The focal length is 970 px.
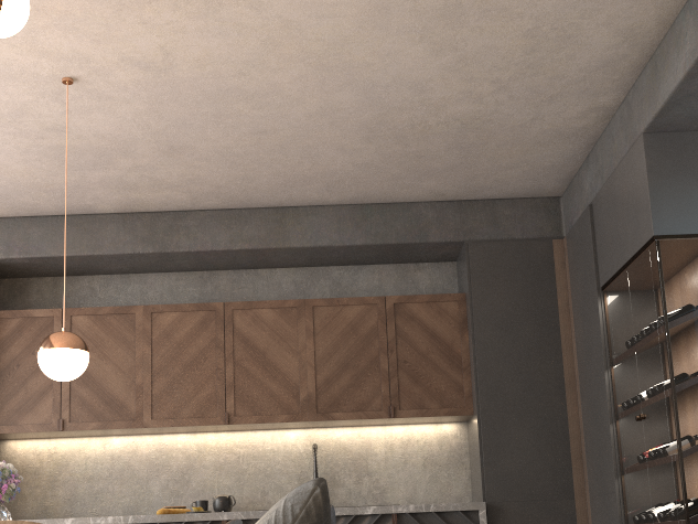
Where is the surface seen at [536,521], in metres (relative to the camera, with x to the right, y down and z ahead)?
(1.23, 1.69, 6.25)

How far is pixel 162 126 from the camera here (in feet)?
18.2

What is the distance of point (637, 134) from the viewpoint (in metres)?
5.28

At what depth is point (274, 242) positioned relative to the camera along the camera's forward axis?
680 cm

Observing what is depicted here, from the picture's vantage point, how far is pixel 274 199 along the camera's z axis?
22.1 feet

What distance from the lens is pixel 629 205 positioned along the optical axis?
5.43 meters

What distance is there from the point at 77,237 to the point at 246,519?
2.29 metres

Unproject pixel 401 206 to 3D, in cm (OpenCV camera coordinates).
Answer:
(37, -38, 689)

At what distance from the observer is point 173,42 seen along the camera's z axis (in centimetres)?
471

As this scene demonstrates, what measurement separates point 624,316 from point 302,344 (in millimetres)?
2237

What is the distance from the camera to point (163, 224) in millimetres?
6827

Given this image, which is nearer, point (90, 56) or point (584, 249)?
point (90, 56)

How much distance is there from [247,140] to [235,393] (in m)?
1.82

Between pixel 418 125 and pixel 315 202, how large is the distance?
4.40 ft

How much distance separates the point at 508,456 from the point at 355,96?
8.57 ft

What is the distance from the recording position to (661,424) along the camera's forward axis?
4975mm

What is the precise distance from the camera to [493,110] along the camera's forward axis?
557 centimetres

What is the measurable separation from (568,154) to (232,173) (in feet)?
6.96

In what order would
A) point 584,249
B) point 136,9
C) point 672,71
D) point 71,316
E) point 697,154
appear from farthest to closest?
point 71,316
point 584,249
point 697,154
point 672,71
point 136,9

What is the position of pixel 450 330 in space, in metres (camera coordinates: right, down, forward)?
(0.71, 0.48, 6.79)

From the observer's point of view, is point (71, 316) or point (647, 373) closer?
point (647, 373)

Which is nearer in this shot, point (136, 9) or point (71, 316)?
point (136, 9)

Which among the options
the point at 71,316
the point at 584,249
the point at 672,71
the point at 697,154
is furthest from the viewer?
the point at 71,316
